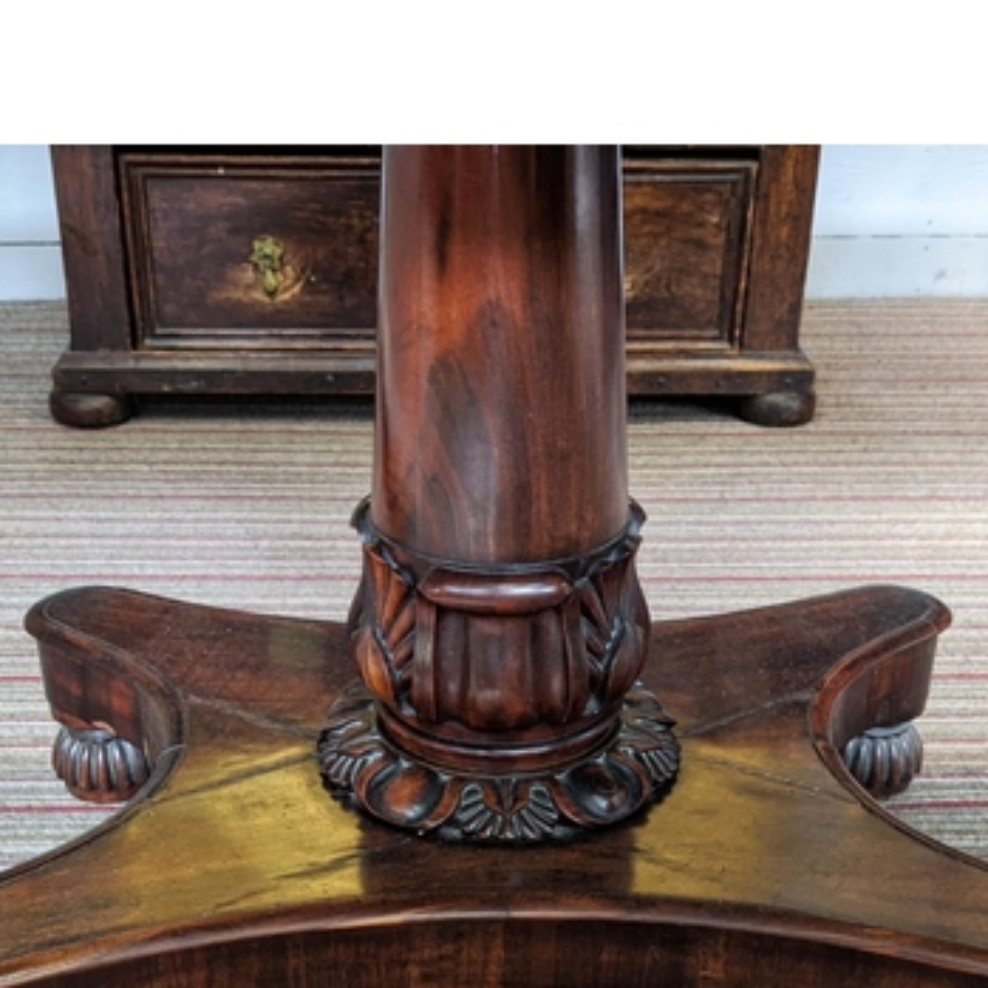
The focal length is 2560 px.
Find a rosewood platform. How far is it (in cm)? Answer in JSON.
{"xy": [496, 760], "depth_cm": 156.9}
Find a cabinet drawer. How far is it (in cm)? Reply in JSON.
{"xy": [329, 250], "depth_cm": 260.0}
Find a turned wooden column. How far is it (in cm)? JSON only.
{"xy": [499, 510], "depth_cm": 148.1}
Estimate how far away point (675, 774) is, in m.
1.631
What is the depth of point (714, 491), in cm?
255.4
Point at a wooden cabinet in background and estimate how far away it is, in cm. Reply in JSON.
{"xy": [312, 276], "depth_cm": 261.7}
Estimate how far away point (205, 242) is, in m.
2.584
